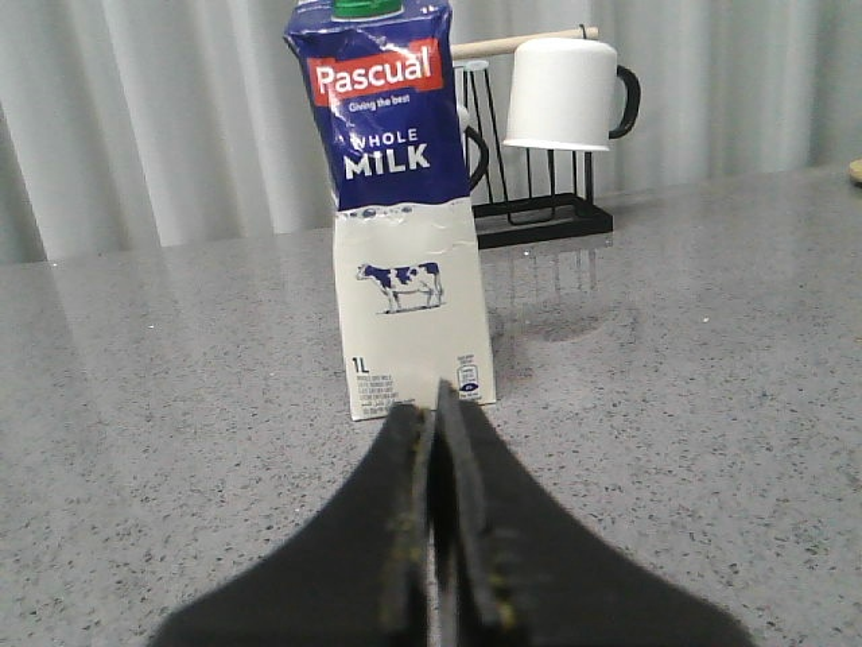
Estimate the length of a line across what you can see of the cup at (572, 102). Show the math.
Real size ≈ 8.6 cm
Opposite edges: (569, 149), (578, 39)
Apparent size = √((578 - 569)² + (149 - 39)²) = 110 px
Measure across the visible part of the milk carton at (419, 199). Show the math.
Real size ≈ 5.9 cm
Opposite edges: (336, 210), (468, 194)
Apparent size = √((468 - 336)² + (210 - 194)²) = 133 px
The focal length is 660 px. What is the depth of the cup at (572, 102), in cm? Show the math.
Distance from the camera = focal length · real size / apparent size = 660 · 8.6 / 110 = 51.6 cm
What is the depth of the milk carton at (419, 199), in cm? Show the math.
Distance from the camera = focal length · real size / apparent size = 660 · 5.9 / 133 = 29.3 cm
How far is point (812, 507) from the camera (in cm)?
24.3
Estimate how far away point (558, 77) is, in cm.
54.2
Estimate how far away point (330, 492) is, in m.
0.284
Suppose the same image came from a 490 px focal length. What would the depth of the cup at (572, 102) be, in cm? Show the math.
Distance from the camera = focal length · real size / apparent size = 490 · 8.6 / 110 = 38.3 cm
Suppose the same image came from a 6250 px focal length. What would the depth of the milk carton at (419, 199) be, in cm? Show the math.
Distance from the camera = focal length · real size / apparent size = 6250 · 5.9 / 133 = 277.3 cm
